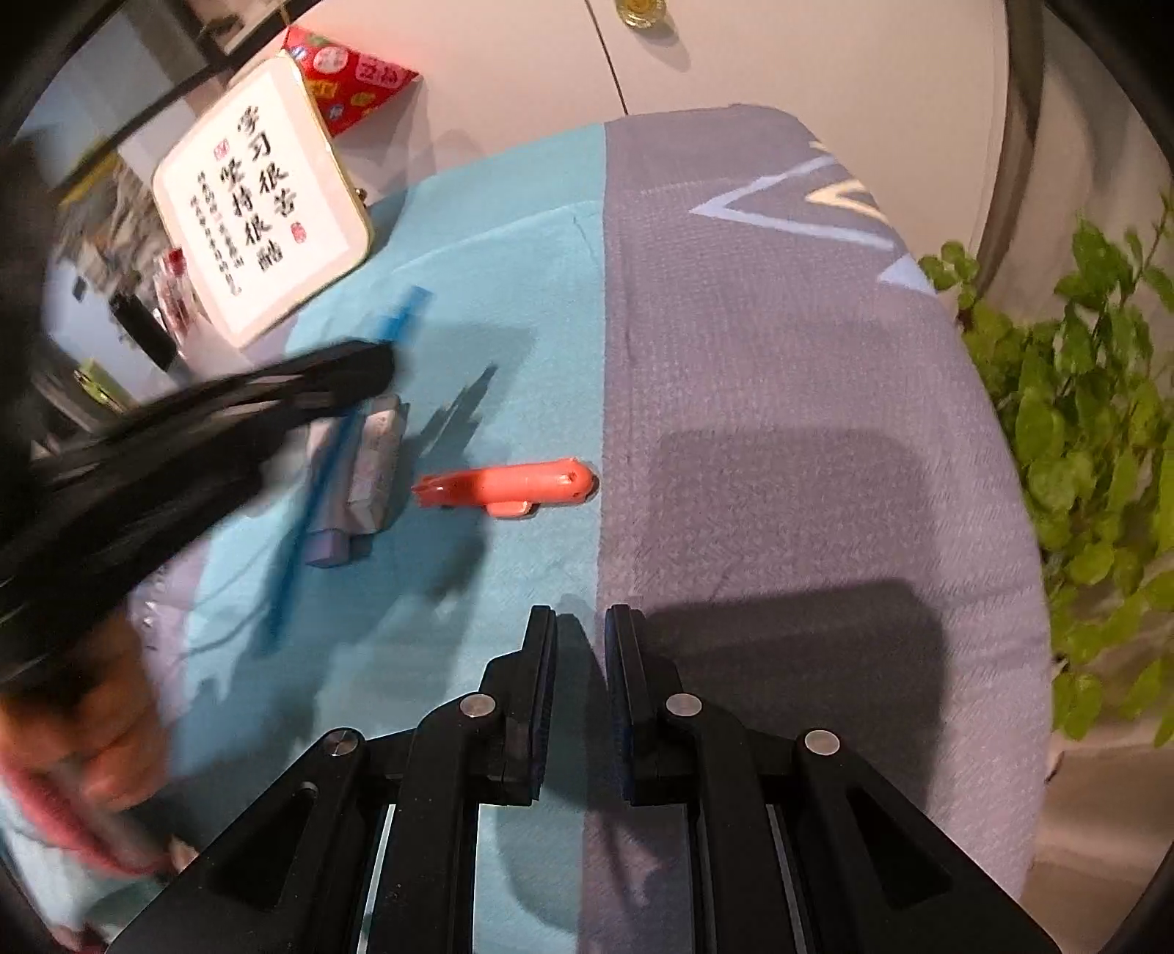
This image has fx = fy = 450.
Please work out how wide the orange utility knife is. 1.8 centimetres
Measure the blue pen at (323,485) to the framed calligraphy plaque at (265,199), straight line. 29.5 centimetres
